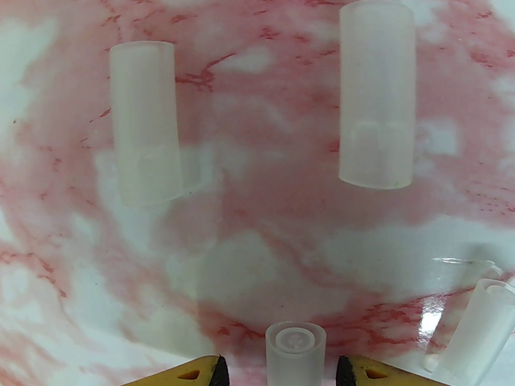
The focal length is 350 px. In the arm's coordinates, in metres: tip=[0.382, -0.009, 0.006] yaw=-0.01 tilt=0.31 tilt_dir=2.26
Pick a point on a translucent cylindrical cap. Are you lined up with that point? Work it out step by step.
Translucent cylindrical cap: at (378, 33)
Where the gripper would land: (263, 356)
Offset right in the picture ≈ 0.024 m
Offset up in the picture ≈ 0.082 m
Picture right, in the arm's axes = (cos(yaw), sin(yaw)) = (cos(-0.01), sin(-0.01)) = (1.000, -0.010)
Picture up, in the arm's axes = (-sin(yaw), cos(yaw)) = (0.010, 1.000)
Move = offset right * picture right + offset up * picture up = 0.024 * (1.000, -0.010) + 0.082 * (0.010, 1.000) = (0.025, 0.082) m
Goal = tip + move = (0.382, -0.009) + (0.025, 0.082) = (0.407, 0.073) m
Distance to move = sqrt(0.025^2 + 0.082^2) = 0.086 m
Lined up (within 0.02 m)? 0.086 >= 0.02, so no
